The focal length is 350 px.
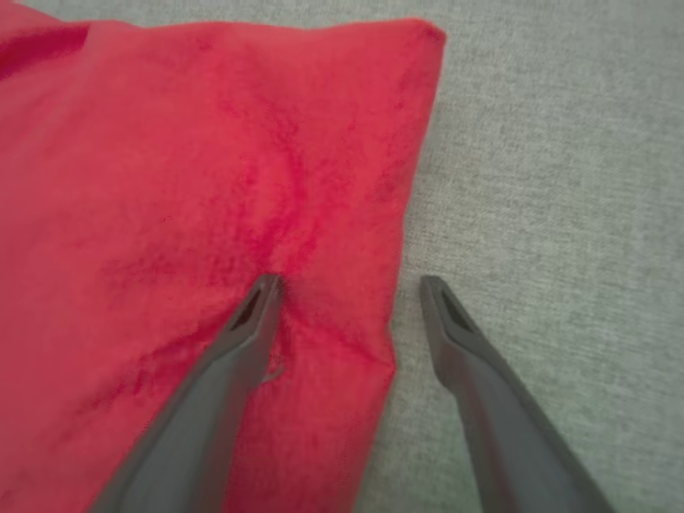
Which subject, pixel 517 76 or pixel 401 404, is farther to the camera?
pixel 517 76

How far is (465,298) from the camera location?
0.320ft

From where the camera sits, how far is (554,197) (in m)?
0.102

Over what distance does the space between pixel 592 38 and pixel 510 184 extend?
0.210 feet

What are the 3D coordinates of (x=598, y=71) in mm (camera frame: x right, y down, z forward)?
(83, -60, 112)

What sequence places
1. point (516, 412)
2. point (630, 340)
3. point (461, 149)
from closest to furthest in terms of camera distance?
point (516, 412), point (630, 340), point (461, 149)

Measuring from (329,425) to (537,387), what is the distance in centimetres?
5.4

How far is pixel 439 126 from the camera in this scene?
0.113 m

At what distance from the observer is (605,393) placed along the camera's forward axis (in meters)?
0.087

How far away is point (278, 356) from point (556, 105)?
114mm

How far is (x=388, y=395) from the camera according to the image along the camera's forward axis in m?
0.095

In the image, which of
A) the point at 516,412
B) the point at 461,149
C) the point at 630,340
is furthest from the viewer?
the point at 461,149

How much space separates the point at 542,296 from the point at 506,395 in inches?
1.51

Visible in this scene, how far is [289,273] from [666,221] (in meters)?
0.106

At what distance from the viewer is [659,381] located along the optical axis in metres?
0.086

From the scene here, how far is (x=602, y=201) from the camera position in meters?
0.100

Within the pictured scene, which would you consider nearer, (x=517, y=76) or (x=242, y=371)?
(x=242, y=371)

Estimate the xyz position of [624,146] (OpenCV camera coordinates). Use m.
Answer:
(0.084, -0.033, 0.103)

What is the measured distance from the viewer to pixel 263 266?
0.102m

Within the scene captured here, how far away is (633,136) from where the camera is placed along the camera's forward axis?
0.341ft

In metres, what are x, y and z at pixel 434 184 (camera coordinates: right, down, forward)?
(0.028, -0.022, 0.108)

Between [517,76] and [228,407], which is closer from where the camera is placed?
[228,407]
